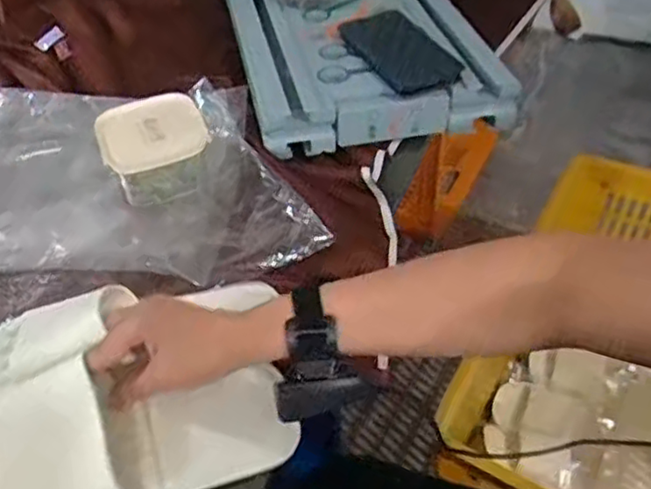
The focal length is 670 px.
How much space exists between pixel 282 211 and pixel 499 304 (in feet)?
1.04

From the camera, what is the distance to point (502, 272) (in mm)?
433

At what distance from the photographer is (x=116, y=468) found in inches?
19.00

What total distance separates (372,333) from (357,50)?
1.588ft

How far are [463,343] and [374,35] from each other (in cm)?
53.2

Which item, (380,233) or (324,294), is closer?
(324,294)

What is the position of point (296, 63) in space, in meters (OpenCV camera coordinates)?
(-0.037, -0.228, 0.847)

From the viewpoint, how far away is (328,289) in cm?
48.7

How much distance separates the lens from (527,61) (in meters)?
2.55

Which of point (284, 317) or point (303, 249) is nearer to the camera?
point (284, 317)

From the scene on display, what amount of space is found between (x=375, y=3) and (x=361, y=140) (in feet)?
0.94

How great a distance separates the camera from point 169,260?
66.4 cm

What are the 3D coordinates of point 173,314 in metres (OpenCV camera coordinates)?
(-0.112, 0.051, 0.487)

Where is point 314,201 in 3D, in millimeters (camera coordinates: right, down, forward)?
(-12, -45, 708)

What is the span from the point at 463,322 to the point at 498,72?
48.1 cm

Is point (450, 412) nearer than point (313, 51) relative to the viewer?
No

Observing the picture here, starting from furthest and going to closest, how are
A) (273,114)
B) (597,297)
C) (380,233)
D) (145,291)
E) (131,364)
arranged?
(273,114) > (380,233) > (145,291) > (131,364) > (597,297)

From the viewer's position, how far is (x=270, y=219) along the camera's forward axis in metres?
0.71

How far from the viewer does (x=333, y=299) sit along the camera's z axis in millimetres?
482

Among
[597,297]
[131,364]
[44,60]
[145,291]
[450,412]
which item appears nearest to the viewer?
[597,297]

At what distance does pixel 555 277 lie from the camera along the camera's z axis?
1.394ft

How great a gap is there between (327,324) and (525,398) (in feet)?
3.00

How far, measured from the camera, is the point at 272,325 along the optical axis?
481 mm
